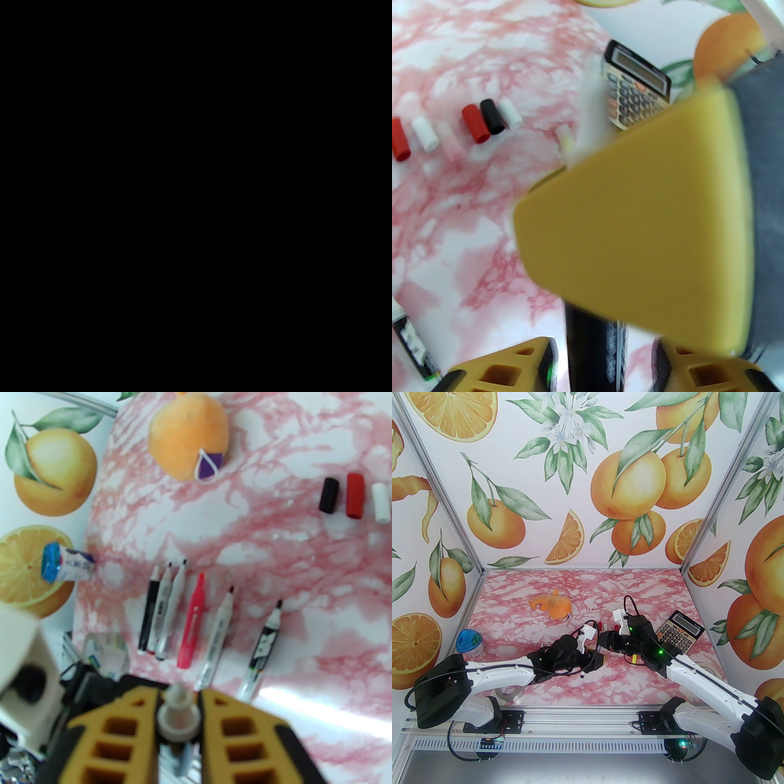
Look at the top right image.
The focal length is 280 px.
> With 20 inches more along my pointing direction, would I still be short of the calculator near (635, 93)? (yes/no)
No.
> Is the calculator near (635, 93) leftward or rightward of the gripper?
right
